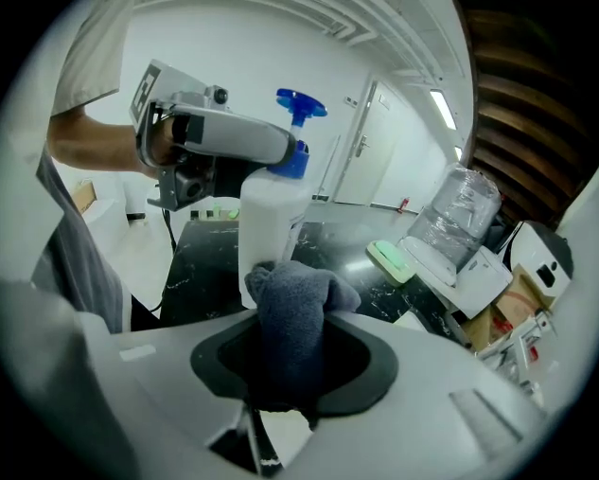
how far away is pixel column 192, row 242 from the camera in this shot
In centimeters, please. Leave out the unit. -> 20.9
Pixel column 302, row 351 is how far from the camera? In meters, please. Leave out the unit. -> 0.069
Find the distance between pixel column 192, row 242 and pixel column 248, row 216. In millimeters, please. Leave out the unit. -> 191
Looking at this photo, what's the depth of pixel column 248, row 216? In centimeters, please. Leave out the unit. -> 8.9
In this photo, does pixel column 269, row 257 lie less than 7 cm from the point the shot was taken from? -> No.
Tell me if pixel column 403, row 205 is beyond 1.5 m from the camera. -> Yes.
